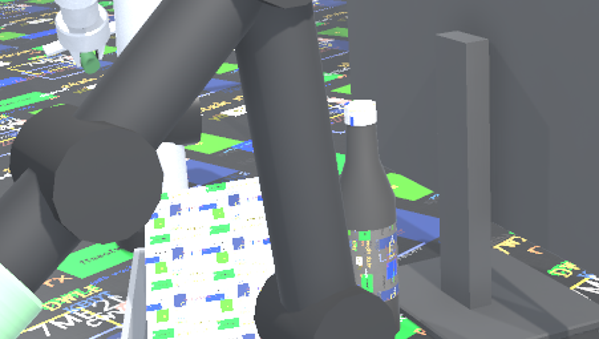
the bottle at 369,208 further than 2400 millimetres from cam
Yes or no? No.
Tell me the distance from the camera to the spot at 472,263. Use millimeters. Roughly is fine. Leave out the unit. 1137
How far does the monitor at 523,83 lie from the point of view of this shot? Use millimeters. Roughly is fine. Leave out the unit. 1042
the spot at 89,51 further from lens than the book at 207,281
Yes or no? Yes.
Which one's further back, the spot at 461,294 or the spot at 194,279? spot at 461,294
what is distance of the spot at 504,315 to the camera
Use millimeters. Roughly is fine. Leave out the unit. 1133
